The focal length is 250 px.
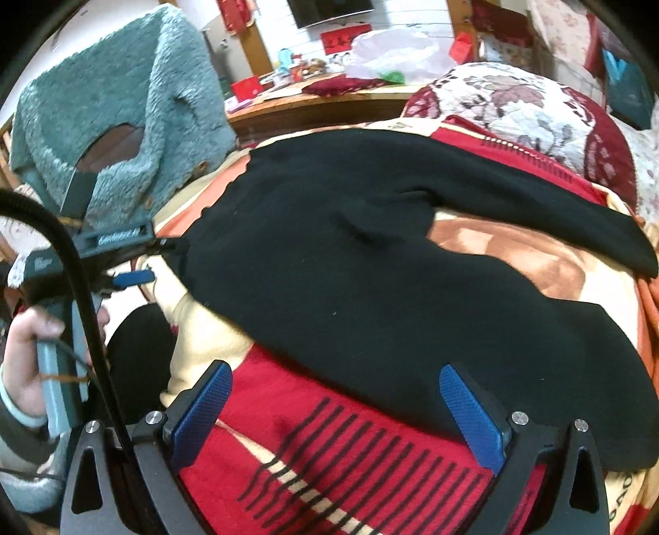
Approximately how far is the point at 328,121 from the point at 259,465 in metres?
0.924

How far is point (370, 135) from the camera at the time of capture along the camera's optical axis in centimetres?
25.0

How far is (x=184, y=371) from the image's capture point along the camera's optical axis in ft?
0.564

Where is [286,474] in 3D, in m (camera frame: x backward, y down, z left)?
(-0.119, 0.106, 0.026)

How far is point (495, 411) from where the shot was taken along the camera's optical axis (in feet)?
0.211

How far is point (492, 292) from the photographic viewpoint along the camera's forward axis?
132mm

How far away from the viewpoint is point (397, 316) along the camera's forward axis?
146 mm

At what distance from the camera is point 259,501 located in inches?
4.26

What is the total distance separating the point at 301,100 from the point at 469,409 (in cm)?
95.1

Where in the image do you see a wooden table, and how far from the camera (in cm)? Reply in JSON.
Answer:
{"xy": [313, 103], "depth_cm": 67.8}

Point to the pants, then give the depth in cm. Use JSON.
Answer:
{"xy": [350, 268], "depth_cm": 17.0}

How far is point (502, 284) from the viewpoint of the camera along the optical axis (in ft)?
0.431

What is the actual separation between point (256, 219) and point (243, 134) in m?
1.080

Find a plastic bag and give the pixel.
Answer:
(400, 54)

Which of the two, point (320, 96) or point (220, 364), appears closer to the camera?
point (220, 364)

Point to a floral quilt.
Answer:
(515, 111)

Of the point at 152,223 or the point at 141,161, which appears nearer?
the point at 152,223

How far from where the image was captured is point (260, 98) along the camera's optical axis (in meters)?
1.034

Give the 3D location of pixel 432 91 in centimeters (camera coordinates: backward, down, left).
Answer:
(-36.7, -41.3, -20.7)

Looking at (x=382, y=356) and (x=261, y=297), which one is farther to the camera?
(x=261, y=297)

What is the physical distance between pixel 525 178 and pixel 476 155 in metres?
0.062
